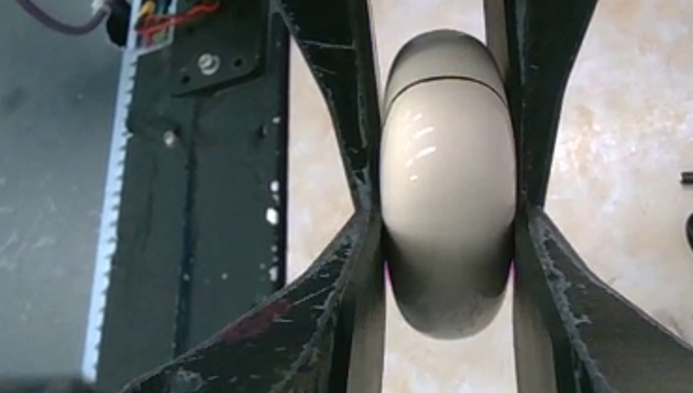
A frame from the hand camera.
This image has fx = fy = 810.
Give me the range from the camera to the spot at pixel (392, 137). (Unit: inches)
roughly 5.2 inches

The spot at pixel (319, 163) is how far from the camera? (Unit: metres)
roughly 0.482 metres

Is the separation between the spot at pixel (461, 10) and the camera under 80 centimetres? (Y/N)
Y

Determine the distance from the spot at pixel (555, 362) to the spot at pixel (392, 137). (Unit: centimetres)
roughly 5.7 centimetres

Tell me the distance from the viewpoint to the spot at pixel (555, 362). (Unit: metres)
roughly 0.083 metres

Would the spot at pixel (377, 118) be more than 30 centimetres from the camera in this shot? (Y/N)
N

